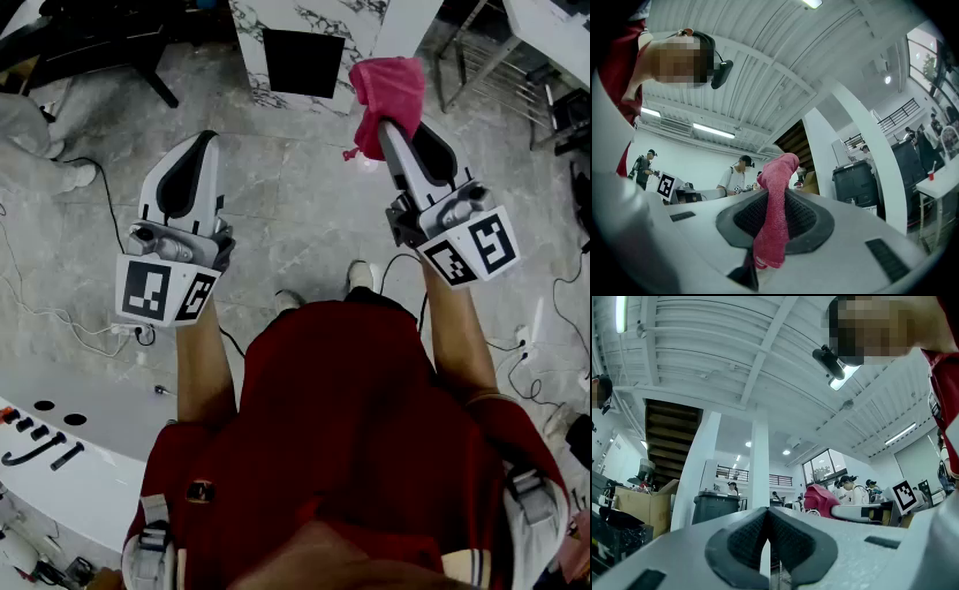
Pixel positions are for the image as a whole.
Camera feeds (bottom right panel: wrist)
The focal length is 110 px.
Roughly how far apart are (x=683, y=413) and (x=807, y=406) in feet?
8.10

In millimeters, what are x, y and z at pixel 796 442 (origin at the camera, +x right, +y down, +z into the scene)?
(916, -36, 4686)

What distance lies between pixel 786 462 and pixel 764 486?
198.75 inches

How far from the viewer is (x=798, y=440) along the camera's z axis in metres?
4.64

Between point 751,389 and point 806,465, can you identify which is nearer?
point 751,389

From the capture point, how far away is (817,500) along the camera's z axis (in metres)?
0.20

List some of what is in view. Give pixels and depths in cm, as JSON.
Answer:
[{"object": "dark lidded bin", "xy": [716, 507], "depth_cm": 105.9}]

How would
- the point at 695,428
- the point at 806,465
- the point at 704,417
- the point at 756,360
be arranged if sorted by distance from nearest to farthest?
the point at 756,360, the point at 704,417, the point at 695,428, the point at 806,465

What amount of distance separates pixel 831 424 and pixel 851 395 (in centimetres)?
78.1

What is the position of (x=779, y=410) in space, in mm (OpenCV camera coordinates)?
(71, -666, 2214)

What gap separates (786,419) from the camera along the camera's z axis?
237.4 centimetres

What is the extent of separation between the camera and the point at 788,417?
2369 mm

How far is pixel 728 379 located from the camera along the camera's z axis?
159.4 centimetres

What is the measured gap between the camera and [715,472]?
7.092 feet

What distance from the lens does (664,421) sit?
1.58 metres

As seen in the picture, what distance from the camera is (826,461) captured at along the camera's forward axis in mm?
6244

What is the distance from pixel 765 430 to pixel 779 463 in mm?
4574

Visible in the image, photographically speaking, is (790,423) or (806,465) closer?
(790,423)
